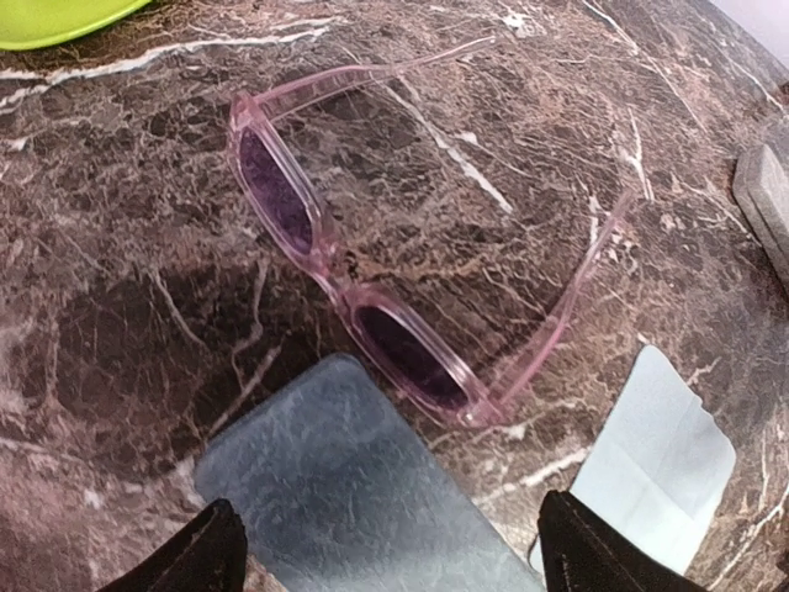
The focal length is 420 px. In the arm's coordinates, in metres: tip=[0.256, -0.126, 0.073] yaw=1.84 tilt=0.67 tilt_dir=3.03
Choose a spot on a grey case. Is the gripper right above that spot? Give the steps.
Grey case: pixel (349, 506)
Spot straight below the gripper: (366, 492)
Gap right in the image ≈ -0.005 m
Gap up in the image ≈ -0.004 m
Image right, in the arm's axes = (cos(yaw), sin(yaw)) = (cos(1.84), sin(1.84)) = (-0.266, 0.964)
Image up, in the arm's axes = (-sin(yaw), cos(yaw)) = (-0.964, -0.266)
Move = gap right × image right + gap up × image up = -0.005 × (-0.266, 0.964) + (-0.004) × (-0.964, -0.266) = (0.005, -0.004) m
New position = tip + move = (0.256, -0.126) + (0.005, -0.004) = (0.261, -0.130) m
Length of the move = √(0.005² + (-0.004)²) = 0.006 m
Lined up (within 0.02 m)? 0.006 < 0.02, so yes
